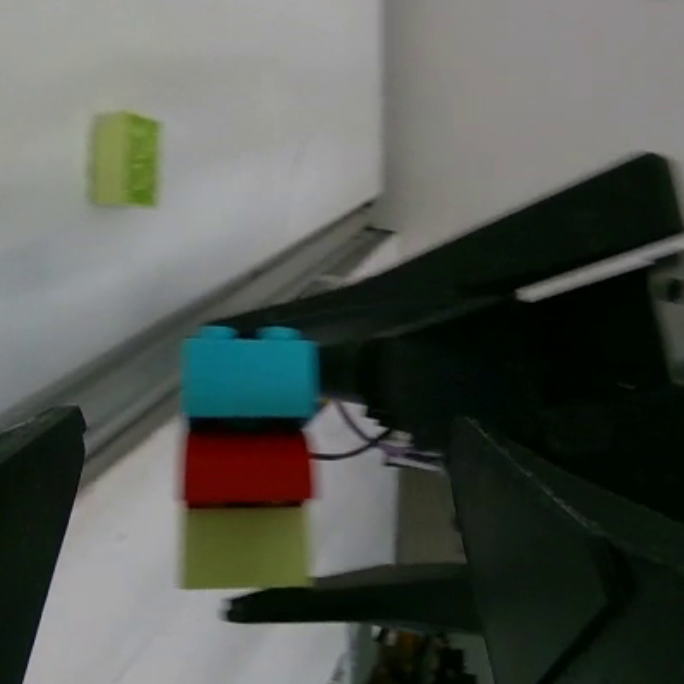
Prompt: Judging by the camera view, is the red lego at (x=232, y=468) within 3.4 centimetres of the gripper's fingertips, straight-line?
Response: Yep

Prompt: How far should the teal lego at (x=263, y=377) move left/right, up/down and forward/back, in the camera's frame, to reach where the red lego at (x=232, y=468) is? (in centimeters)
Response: 0.8 centimetres left, 2.2 centimetres down, 0.3 centimetres forward

